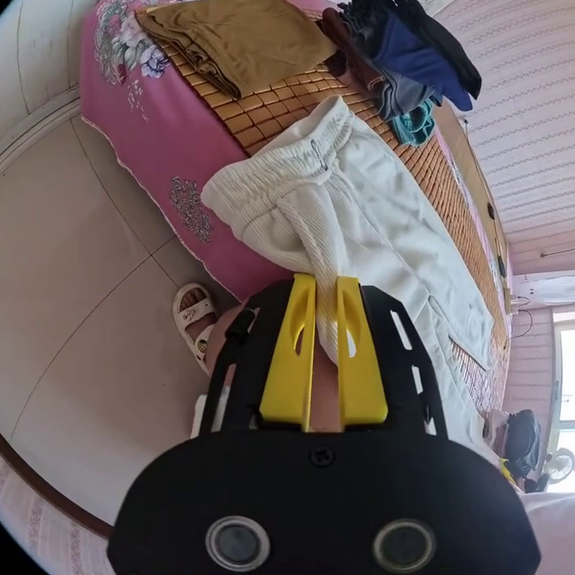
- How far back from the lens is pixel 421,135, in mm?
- 541 millimetres.
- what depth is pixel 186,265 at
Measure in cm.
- 76.9 centimetres.
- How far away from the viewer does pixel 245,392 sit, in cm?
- 7.0 centimetres.
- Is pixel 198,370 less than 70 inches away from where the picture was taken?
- Yes.
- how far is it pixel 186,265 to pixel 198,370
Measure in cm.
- 35.2 centimetres.
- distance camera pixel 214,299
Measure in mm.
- 796 millimetres.
